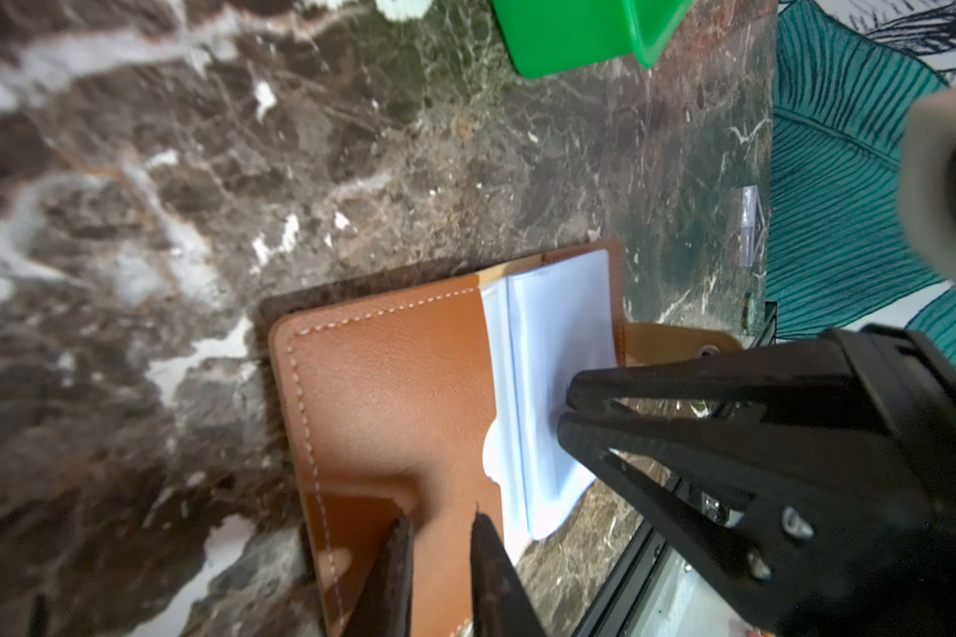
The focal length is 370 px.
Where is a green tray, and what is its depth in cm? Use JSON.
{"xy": [562, 35], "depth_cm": 10.7}
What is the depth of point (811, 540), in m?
0.096
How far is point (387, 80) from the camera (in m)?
0.094
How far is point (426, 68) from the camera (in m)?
0.102
